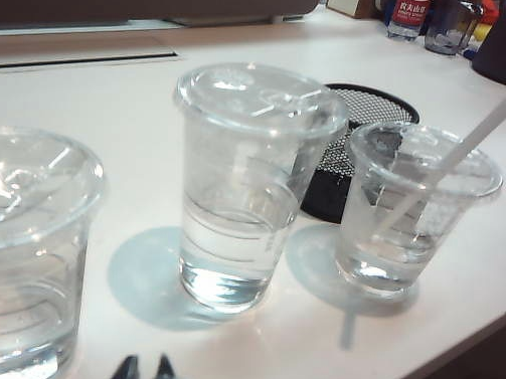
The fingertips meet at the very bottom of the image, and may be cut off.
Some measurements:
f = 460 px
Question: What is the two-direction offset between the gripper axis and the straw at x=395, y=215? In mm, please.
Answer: It's 137 millimetres to the right and 76 millimetres down.

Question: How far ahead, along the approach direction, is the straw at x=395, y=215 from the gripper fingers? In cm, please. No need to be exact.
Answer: 19 centimetres more.

